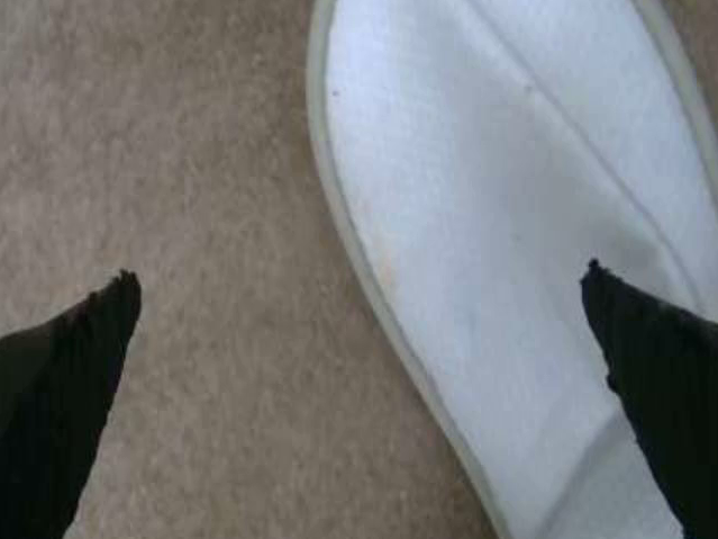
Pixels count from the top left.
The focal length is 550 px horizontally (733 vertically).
From this vantage point, how far off is the slipper at (521, 181)? No need to be exact. Tell me briefly.
Answer:
The camera is 17 centimetres from the slipper at (521, 181).
Let me know the depth of the spot at (443, 59). No need to be exact. Tell me briefly.
Answer:
Its depth is about 17 centimetres.
need distance the slipper at (521, 181) to the spot at (443, 59)
No need to be exact. Tell me briefly.
Answer:
Estimated: 4 centimetres.
What's the length of the vector from the spot at (560, 169) to the spot at (637, 77)? No need to be exact. Tell me briefly.
Answer:
They're about 4 centimetres apart.
Is the spot at (647, 331) more remote from the camera than the spot at (407, 210)? Reply YES or NO.
Answer:
NO
How far off is the spot at (560, 169) from whoever took this picture? No need to be exact. Tell me briefly.
Answer:
I'd say 17 centimetres.
